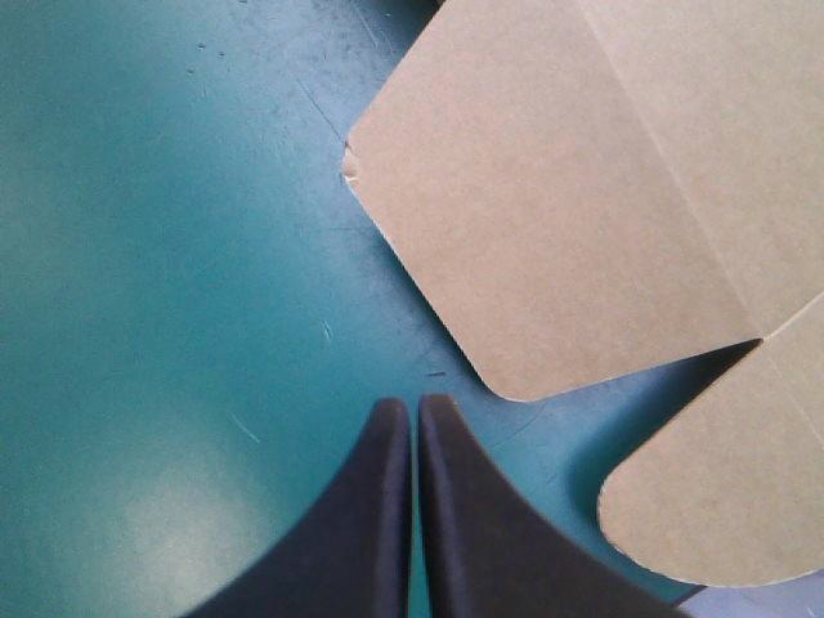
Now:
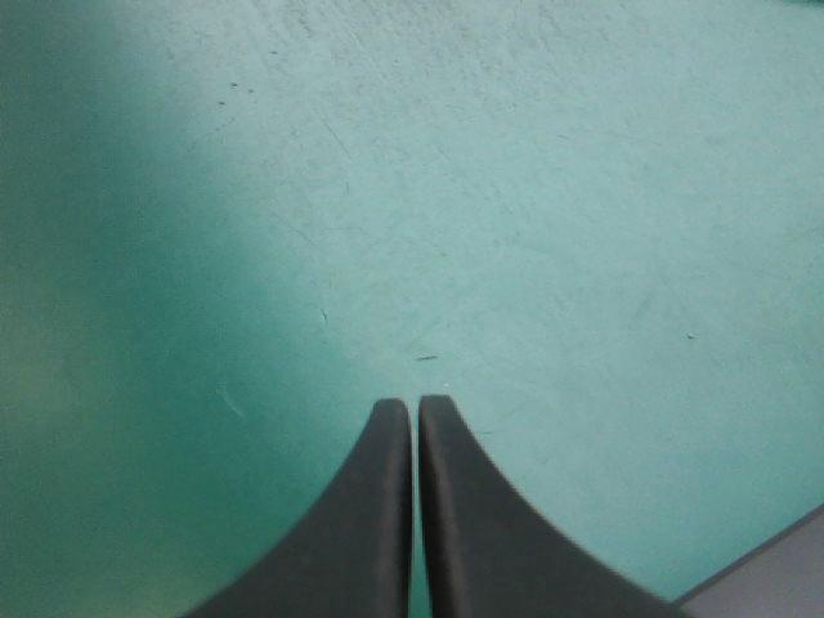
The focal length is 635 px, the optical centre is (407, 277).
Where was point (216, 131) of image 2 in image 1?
[188, 109]
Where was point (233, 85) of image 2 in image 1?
[201, 48]
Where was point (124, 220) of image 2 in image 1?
[98, 222]
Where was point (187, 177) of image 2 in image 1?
[161, 167]
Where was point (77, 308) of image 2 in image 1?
[63, 325]
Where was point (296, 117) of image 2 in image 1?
[278, 90]
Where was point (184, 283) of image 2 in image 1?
[174, 295]
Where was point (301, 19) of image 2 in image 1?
out of view
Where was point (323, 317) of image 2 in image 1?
[324, 331]
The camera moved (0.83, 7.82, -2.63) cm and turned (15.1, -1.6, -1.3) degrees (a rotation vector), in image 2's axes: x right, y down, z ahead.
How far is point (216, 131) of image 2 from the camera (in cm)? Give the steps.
In image 1: (188, 109)
Lens distortion: small
Corrected for the turn = (188, 109) rotated by (-15.1, 1.6, 1.3) degrees = (217, 276)
Parallax in y = 276 - 131 = 145 px
Pixels from centre = 276 - 277 = -1 px
Depth = (focal length * move down - pixels from centre * move ahead) / parallax = (635 * 7.82 - (-1) * (-2.63)) / 145 = (4965.7 - 2.63) / 145 = 4963.07 / 145 = 34.2 cm
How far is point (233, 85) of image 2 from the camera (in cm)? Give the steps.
In image 1: (201, 48)
Lens distortion: small
Corrected for the turn = (201, 48) rotated by (-15.1, 1.6, 1.3) degrees = (235, 222)
Parallax in y = 222 - 85 = 137 px
Pixels from centre = 222 - 277 = -55 px
Depth = (focal length * move down - pixels from centre * move ahead) / parallax = (635 * 7.82 - (-55) * (-2.63)) / 137 = (4965.7 - 144.65) / 137 = 4821.05 / 137 = 35.2 cm
